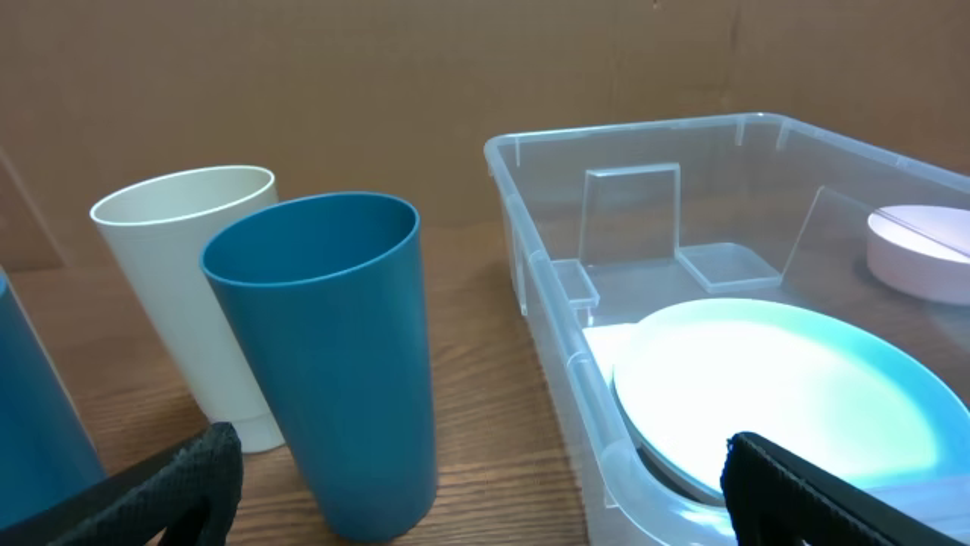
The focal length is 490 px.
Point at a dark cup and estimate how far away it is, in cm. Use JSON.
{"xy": [314, 257], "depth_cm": 25.3}
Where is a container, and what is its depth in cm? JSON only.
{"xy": [669, 213], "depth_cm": 48.1}
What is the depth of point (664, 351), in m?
0.333
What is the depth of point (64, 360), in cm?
42.2
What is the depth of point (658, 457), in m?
0.261
